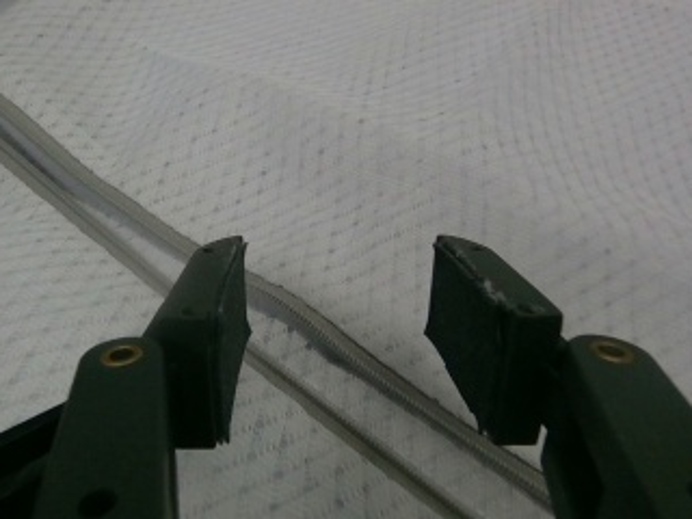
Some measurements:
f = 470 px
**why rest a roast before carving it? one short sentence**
Resting helps the meat keep its juices when it's cut.

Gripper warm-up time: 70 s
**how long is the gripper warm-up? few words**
70 seconds

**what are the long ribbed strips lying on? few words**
White textured fabric

**Which one is less deep in the scene, the surface at (57, 156) or the surface at (143, 407)?**
surface at (143, 407)

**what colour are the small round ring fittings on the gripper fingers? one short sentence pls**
They are a brassy gold colour.

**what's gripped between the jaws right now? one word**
Nothing

